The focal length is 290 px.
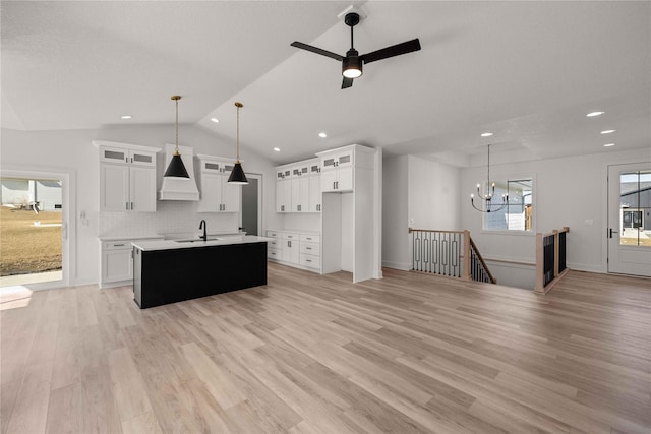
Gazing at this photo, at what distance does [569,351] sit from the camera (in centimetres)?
284

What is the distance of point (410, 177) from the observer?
7074 mm

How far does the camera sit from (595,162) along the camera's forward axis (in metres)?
6.62

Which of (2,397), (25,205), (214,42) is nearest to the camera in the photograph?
(2,397)

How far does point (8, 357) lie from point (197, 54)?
11.7ft

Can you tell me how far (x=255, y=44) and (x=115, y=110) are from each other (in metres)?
3.07

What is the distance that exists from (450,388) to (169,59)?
432cm

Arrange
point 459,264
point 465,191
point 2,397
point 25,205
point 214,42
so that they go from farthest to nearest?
point 465,191
point 459,264
point 25,205
point 214,42
point 2,397

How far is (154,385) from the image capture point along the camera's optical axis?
89.6 inches

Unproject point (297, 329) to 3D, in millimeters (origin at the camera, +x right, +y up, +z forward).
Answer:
(-328, -1325, 3383)

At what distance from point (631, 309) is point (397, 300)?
3.23 m

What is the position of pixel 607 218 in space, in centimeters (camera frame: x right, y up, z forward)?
(631, -2, 645)

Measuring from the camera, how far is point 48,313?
3.95 m

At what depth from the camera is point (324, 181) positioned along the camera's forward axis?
6.34 metres

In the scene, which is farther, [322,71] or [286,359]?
[322,71]

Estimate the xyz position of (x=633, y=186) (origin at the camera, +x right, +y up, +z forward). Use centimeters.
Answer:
(658, 65, 616)

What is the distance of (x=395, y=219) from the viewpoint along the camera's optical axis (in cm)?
724

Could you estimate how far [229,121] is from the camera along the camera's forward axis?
243 inches

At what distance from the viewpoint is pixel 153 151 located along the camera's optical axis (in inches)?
230

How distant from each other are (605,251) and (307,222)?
6918mm

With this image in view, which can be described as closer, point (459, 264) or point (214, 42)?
point (214, 42)

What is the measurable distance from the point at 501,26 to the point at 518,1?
11.1 inches
